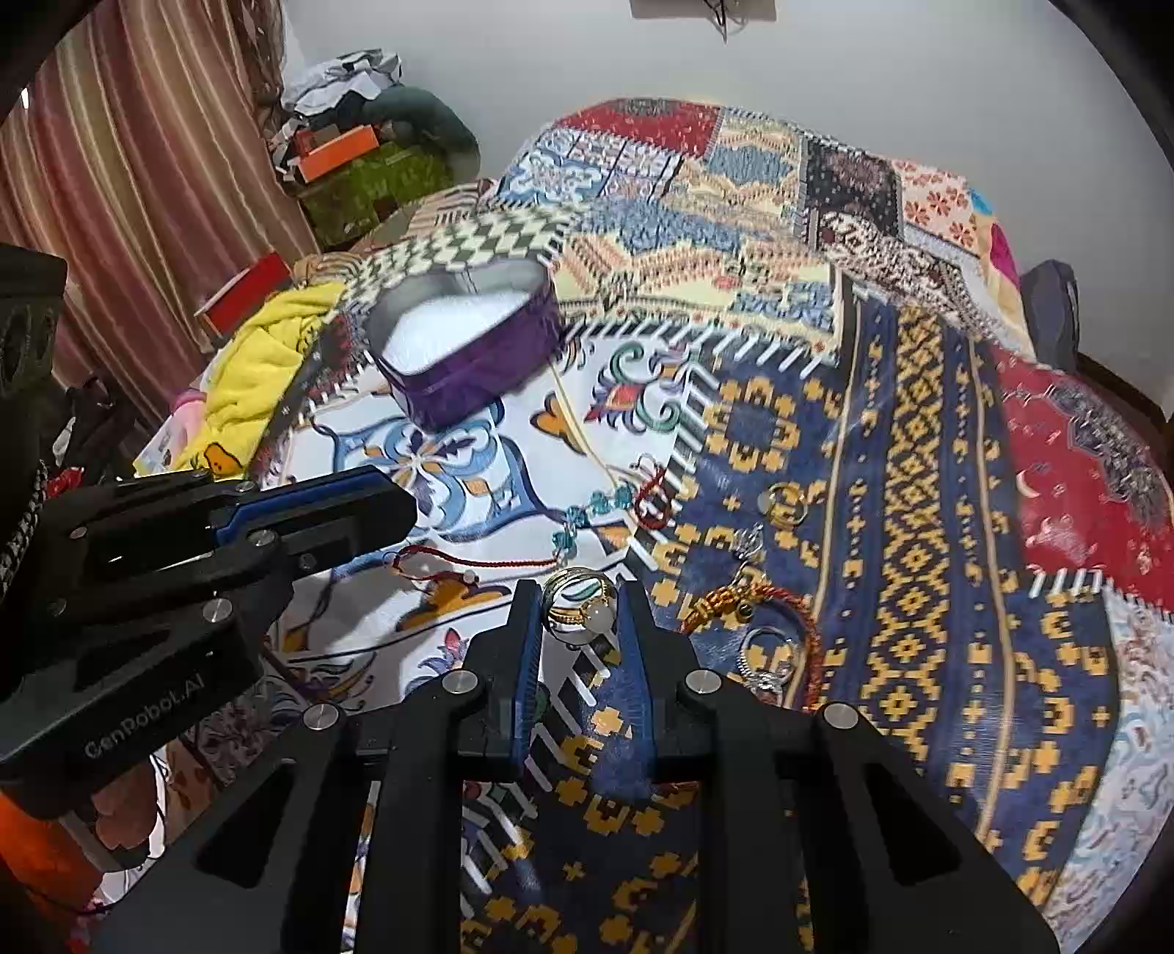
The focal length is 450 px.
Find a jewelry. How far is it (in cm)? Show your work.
Pixel: (593, 617)
Endpoints: (579, 567), (579, 646)
Span in the image = 646 - 567 = 79 px
Physical span: about 2.7 cm
Distance = focal length * physical span / span in the image = 450 * 2.7 / 79 = 15.4 cm
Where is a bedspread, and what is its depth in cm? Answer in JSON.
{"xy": [797, 310], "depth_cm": 18.2}
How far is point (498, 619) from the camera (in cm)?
14.6
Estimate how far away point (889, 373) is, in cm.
16.3
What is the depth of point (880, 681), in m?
0.102
